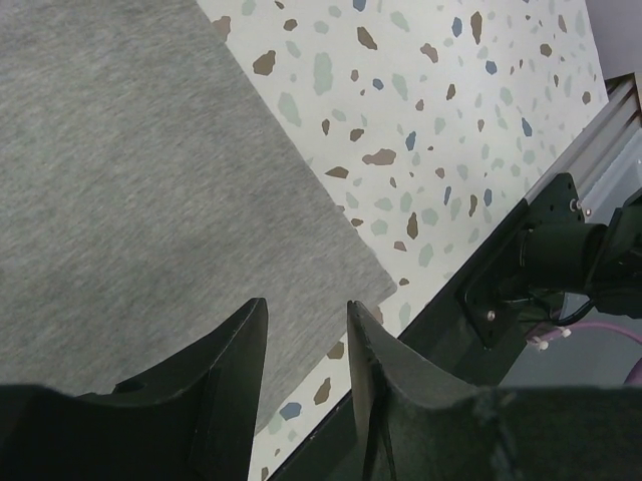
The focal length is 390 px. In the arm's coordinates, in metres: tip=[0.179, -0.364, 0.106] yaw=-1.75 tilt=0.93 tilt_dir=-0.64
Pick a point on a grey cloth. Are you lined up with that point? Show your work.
Grey cloth: pixel (162, 204)
Going straight down, the gripper lands at: (229, 279)
Error right in the picture ≈ -0.037 m
Error up in the picture ≈ 0.042 m
Picture right, in the arm's axes = (cos(yaw), sin(yaw)) = (cos(-1.75), sin(-1.75)) = (-0.178, -0.984)
Picture up, in the arm's axes = (-sin(yaw), cos(yaw)) = (0.984, -0.178)
Move = error right · picture right + error up · picture up = -0.037 · (-0.178, -0.984) + 0.042 · (0.984, -0.178) = (0.048, 0.029) m
Target = tip + move = (0.179, -0.364) + (0.048, 0.029) = (0.227, -0.335) m
Distance to move = √(0.048² + 0.029²) = 0.056 m
Lined up (within 0.02 m)? 0.056 ≥ 0.02, so no
